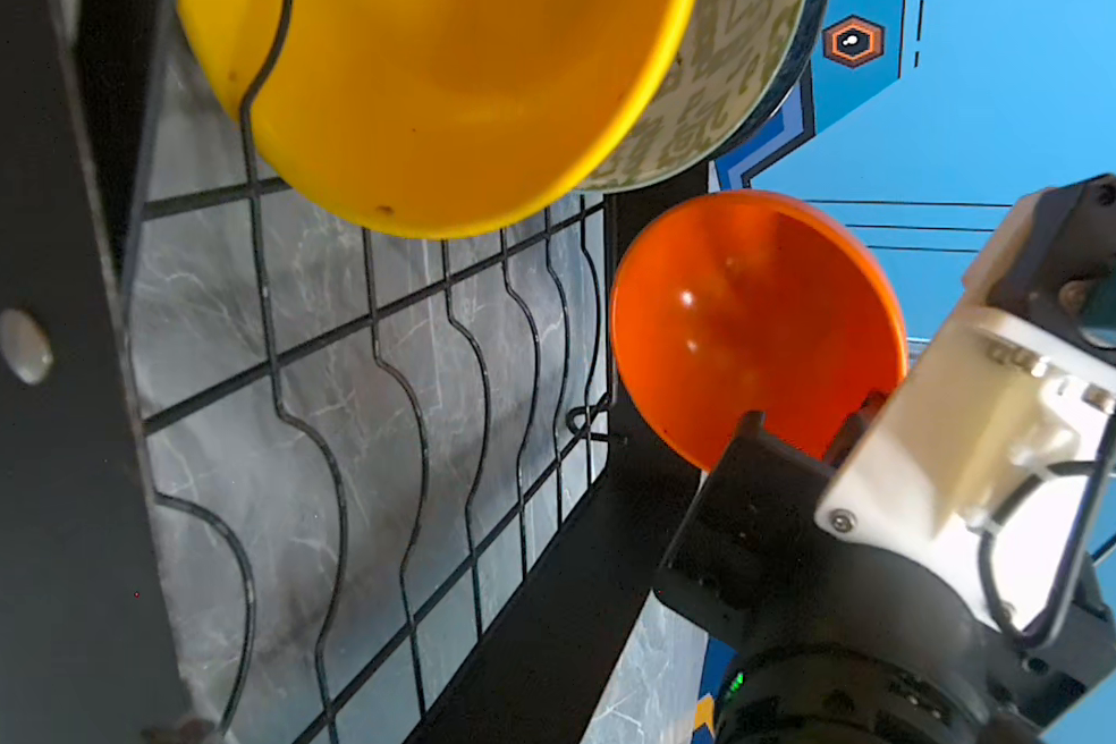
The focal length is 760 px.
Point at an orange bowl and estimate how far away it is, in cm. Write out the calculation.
Location: (757, 320)
Edge pixels: (646, 420), (850, 236)
Size in pixels = √((850 − 646)² + (420 − 236)²) = 275 px
Real size ≈ 10.7 cm
Depth = focal length × real size / size in pixels = 760 × 10.7 / 275 = 29.6 cm
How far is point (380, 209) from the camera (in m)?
0.153
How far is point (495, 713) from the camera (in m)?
0.269
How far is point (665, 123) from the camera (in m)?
0.219
